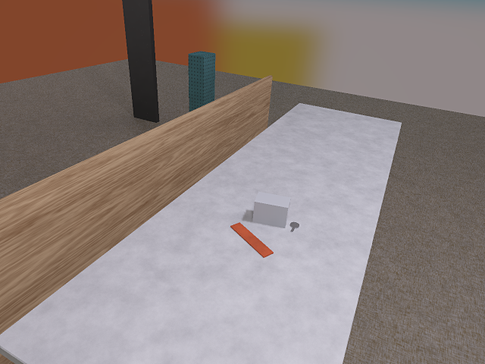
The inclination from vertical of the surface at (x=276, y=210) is 1°.
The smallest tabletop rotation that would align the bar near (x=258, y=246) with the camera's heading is 38°.
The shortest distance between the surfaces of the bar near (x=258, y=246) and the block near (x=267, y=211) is 4 centimeters.
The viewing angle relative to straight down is 60°.
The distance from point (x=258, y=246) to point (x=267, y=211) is 12 centimeters.
